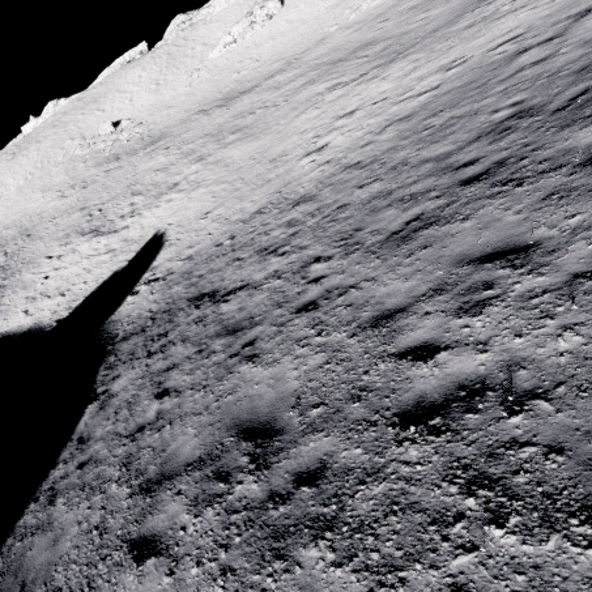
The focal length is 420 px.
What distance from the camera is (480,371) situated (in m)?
4.51

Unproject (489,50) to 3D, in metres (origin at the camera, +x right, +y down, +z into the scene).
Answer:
(7.16, -9.18, 15.92)

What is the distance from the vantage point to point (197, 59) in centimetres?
5991

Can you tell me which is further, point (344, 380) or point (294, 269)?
point (294, 269)

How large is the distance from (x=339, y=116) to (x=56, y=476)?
20.6 metres

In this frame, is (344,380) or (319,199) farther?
(319,199)

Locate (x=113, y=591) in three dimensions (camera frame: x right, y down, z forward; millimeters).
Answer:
(-2112, 3390, 4732)

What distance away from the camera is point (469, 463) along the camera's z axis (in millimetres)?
3689

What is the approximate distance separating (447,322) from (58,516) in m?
7.11

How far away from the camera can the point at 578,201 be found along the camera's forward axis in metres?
5.92

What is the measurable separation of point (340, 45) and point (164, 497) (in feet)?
147

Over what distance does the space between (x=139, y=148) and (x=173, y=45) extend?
29140 millimetres

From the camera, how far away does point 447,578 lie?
3.03 meters

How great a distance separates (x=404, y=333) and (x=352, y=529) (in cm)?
272

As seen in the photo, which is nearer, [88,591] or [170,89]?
[88,591]

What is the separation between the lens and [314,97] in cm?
2933

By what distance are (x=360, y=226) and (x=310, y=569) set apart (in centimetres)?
780

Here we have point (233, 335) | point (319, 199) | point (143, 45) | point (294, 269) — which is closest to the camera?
point (233, 335)

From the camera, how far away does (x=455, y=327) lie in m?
5.28

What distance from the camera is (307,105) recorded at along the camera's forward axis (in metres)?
28.7

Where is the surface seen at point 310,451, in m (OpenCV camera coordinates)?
(0.15, 1.80, 4.89)

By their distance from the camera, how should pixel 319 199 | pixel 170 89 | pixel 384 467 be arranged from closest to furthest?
1. pixel 384 467
2. pixel 319 199
3. pixel 170 89

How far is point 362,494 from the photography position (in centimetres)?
400
